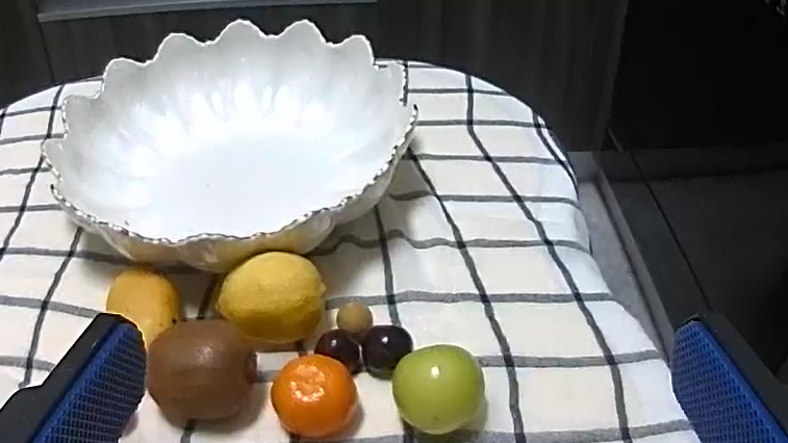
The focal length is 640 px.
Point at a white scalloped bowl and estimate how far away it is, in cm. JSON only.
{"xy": [215, 153], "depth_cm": 52.4}
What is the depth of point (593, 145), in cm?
117.1
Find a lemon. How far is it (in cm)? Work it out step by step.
Position in the image: (273, 294)
Edges: (238, 265), (315, 328)
Apparent span = √((315 - 238)² + (328 - 265)²) = 99 px
True span ≈ 5.7 cm
Distance = focal length × true span / apparent span = 640 × 5.7 / 99 = 36.8 cm
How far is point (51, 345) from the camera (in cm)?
35.7
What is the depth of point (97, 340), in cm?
9.5
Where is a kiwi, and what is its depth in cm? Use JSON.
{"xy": [203, 365], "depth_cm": 30.6}
